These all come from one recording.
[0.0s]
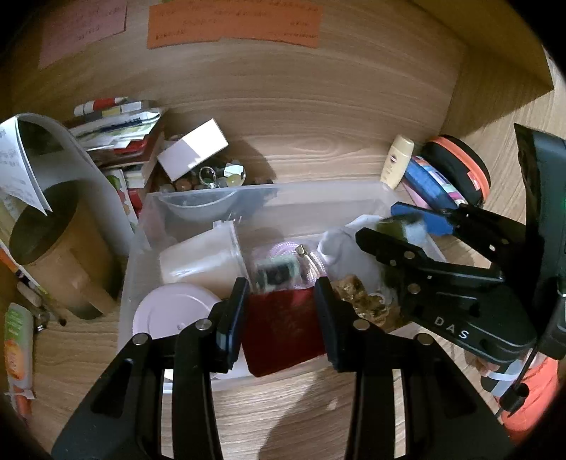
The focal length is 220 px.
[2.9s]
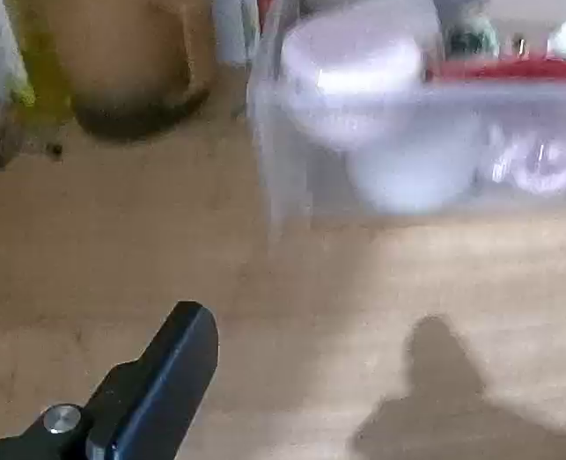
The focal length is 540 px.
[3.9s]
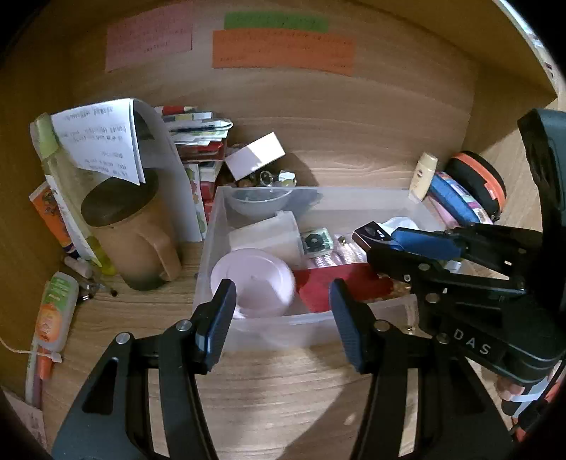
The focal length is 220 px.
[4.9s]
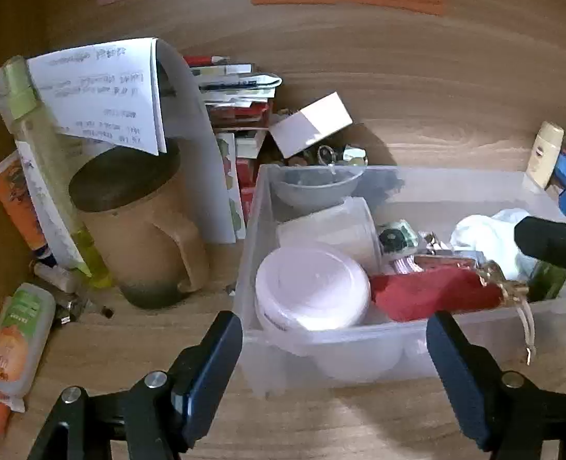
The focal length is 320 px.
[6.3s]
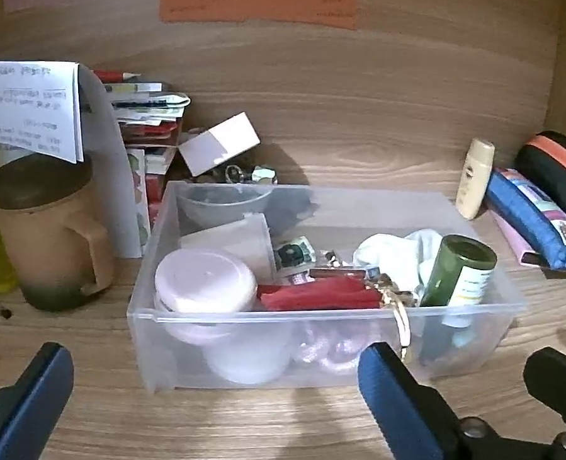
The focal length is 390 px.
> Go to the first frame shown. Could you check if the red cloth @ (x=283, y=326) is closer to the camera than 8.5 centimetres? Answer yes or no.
no
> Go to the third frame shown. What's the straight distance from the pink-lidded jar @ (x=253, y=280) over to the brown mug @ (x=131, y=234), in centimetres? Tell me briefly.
My estimate is 11.4 centimetres.
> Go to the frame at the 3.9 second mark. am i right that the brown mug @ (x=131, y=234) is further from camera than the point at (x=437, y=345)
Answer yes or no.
yes
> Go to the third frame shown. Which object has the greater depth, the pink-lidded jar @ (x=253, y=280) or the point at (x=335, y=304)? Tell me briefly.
The more distant is the pink-lidded jar @ (x=253, y=280).
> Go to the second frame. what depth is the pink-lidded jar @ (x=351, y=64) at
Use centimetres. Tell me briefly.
Its depth is about 20.0 centimetres.
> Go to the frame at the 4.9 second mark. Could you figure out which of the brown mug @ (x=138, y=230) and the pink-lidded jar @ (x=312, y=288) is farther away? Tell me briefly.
The brown mug is the more distant one.
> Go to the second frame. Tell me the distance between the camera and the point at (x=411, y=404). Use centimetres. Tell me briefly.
The depth is 18.3 centimetres.
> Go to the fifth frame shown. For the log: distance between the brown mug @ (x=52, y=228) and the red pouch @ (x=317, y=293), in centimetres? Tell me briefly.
Approximately 18.0 centimetres.
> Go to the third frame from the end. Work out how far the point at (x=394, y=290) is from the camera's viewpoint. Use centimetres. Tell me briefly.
It's 14.3 centimetres away.
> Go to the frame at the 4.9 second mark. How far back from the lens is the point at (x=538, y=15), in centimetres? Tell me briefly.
Its depth is about 22.6 centimetres.
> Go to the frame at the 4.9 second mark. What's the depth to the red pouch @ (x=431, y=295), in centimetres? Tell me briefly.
Approximately 14.3 centimetres.
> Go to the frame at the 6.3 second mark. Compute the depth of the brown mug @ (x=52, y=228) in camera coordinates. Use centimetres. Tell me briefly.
The camera is 23.1 centimetres from the brown mug @ (x=52, y=228).
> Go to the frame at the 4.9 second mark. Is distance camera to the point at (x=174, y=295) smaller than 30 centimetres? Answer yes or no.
yes
